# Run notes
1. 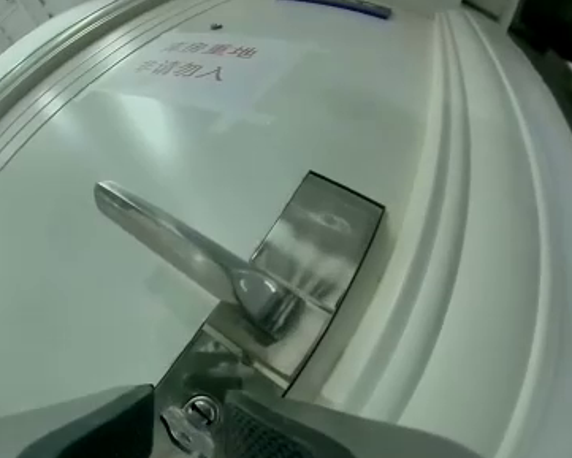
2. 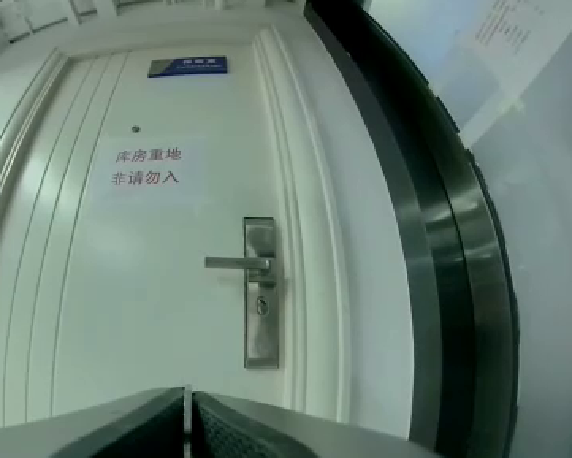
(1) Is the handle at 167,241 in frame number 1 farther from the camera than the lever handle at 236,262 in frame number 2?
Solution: No.
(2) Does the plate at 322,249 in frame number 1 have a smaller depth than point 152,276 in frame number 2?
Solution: Yes.
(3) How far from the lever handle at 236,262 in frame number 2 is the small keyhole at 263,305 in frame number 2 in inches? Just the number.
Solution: 4.5
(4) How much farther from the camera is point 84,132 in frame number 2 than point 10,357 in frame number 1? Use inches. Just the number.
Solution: 19.1
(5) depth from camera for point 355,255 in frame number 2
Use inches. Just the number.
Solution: 22.9
